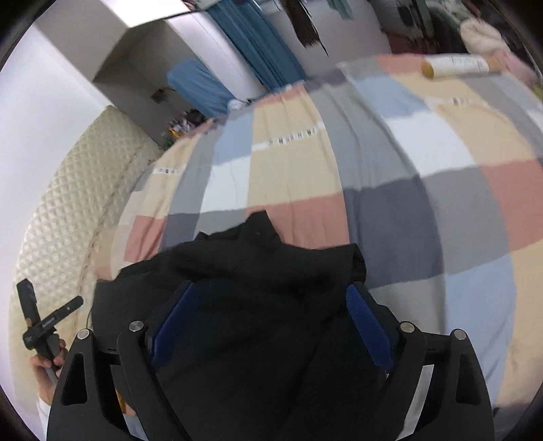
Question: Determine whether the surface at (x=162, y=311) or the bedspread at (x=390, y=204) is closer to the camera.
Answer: the surface at (x=162, y=311)

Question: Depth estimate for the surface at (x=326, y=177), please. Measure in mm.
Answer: approximately 411 mm

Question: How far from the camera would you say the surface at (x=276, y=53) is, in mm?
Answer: approximately 1441 mm

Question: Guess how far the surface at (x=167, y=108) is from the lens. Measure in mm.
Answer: approximately 1225 mm

